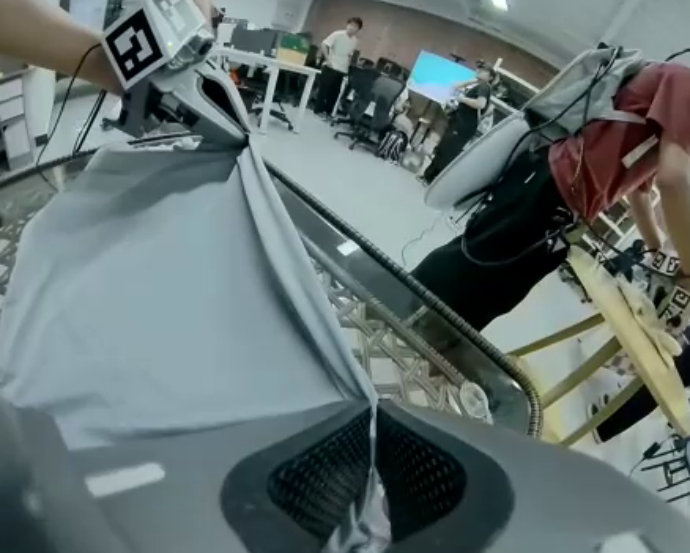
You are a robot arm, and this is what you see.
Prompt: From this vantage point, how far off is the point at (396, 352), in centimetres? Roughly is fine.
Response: 21 centimetres

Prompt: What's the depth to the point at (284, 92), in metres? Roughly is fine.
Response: 2.45 metres

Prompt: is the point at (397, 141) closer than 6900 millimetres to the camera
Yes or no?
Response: yes

